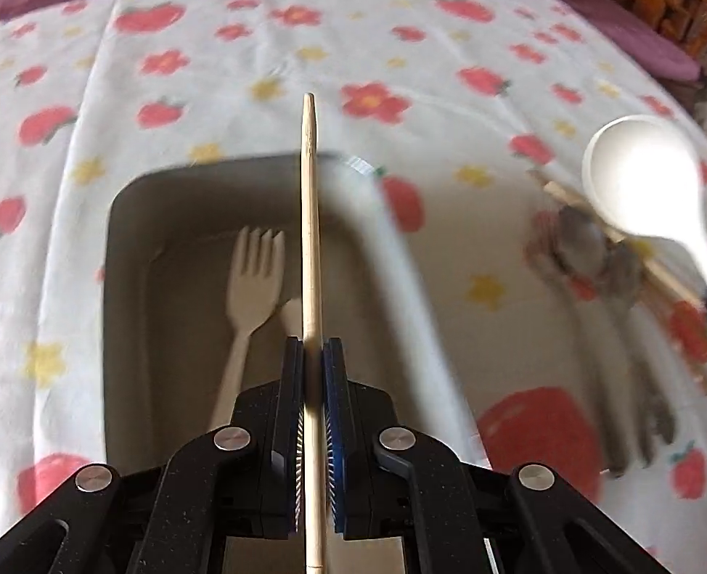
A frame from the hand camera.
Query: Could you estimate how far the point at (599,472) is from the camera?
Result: 0.194 meters
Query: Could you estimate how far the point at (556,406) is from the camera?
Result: 0.212 meters
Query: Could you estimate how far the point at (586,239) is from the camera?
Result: 0.260 meters
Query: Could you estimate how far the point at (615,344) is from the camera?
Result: 0.237 meters
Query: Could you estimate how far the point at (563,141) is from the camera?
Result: 0.339 meters
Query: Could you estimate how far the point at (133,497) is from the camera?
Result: 0.071 meters
